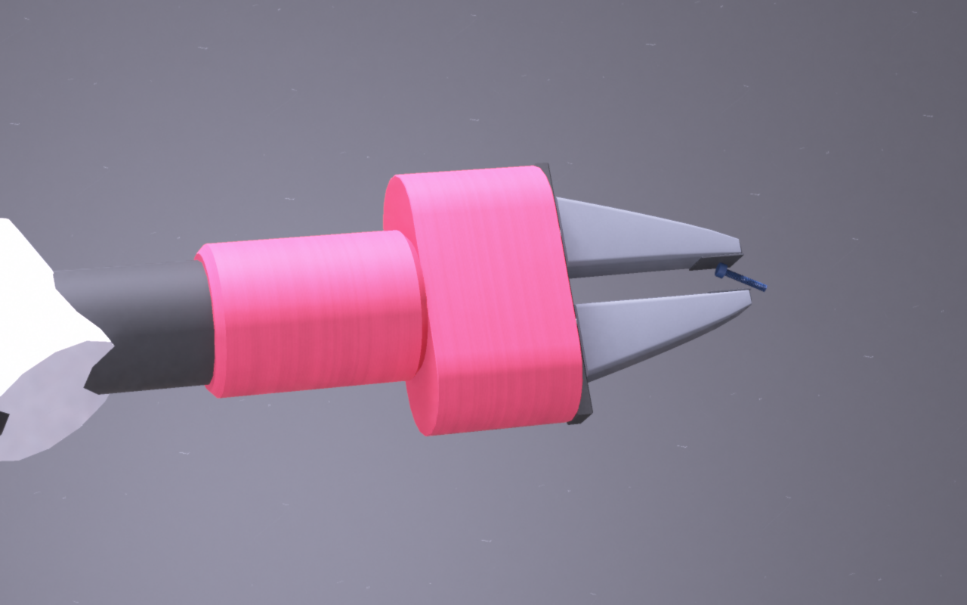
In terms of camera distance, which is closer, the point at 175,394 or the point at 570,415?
the point at 570,415

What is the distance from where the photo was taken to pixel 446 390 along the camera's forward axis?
77.7 centimetres

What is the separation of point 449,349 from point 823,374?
105.8 cm

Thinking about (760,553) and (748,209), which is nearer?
(760,553)

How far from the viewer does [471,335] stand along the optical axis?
78.2 centimetres

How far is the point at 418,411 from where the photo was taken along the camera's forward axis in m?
0.805

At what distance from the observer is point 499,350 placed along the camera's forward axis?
78.3cm

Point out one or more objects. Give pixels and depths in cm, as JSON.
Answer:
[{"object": "bolt", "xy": [724, 271], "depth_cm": 83.7}]

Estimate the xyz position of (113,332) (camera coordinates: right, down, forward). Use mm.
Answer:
(-125, 10, 752)

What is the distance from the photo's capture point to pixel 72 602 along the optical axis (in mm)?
1684

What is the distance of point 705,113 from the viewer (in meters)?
1.920

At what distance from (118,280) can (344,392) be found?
1.021 m

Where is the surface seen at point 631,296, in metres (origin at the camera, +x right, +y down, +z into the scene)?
(0.121, -0.005, 1.828)

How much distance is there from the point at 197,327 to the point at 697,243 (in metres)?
0.194

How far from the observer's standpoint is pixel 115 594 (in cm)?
168.8

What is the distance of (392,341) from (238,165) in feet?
3.699

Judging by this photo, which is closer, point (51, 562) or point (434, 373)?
point (434, 373)

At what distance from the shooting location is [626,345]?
81.1 centimetres
